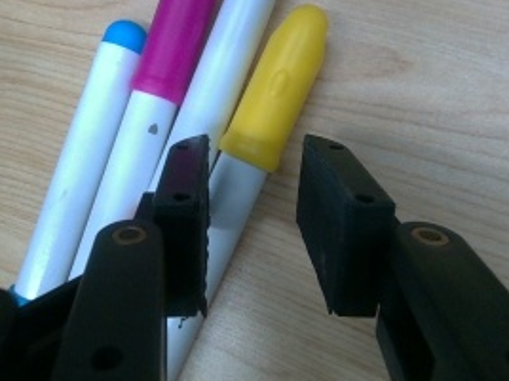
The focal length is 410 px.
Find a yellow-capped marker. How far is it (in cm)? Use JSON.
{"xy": [272, 103], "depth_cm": 11.1}
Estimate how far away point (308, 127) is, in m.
0.123
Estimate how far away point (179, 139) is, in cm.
11.8
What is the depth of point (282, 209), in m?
0.122
